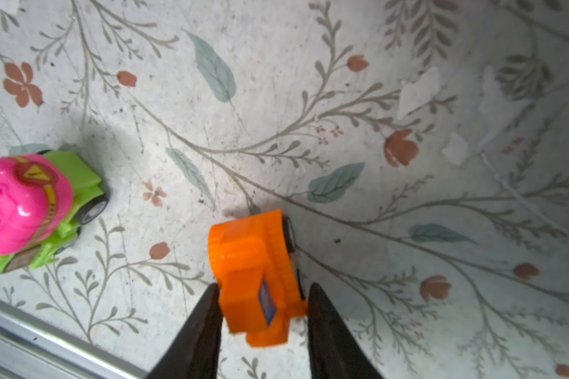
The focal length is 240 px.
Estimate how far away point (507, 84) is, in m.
0.08
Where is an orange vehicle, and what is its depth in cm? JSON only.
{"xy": [252, 246], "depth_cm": 7.7}
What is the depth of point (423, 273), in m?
0.10
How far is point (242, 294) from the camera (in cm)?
7.0
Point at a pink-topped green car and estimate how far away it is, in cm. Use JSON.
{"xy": [28, 198], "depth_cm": 7.6}
